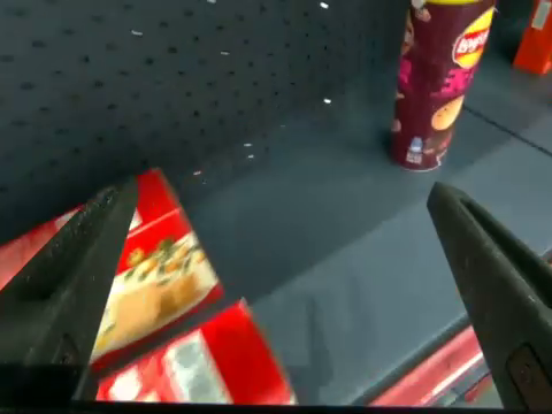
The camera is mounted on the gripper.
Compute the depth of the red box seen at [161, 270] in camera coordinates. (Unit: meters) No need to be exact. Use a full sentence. Along the camera's viewing axis, the red box seen at [161, 270] is 0.27 meters out.
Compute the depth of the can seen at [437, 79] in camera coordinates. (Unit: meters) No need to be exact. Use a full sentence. Along the camera's viewing axis, the can seen at [437, 79] is 0.36 meters out.
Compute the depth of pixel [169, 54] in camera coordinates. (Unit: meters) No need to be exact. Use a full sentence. Along the camera's viewing axis, pixel [169, 54] is 0.32 meters out.
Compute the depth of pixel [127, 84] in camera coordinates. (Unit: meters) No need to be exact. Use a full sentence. Along the camera's viewing axis, pixel [127, 84] is 0.31 meters out.
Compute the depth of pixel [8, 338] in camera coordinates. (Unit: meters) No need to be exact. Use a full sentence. Along the camera's viewing axis, pixel [8, 338] is 0.07 meters out.
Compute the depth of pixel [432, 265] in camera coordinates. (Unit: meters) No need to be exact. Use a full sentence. Along the camera's viewing axis, pixel [432, 265] is 0.37 meters out.
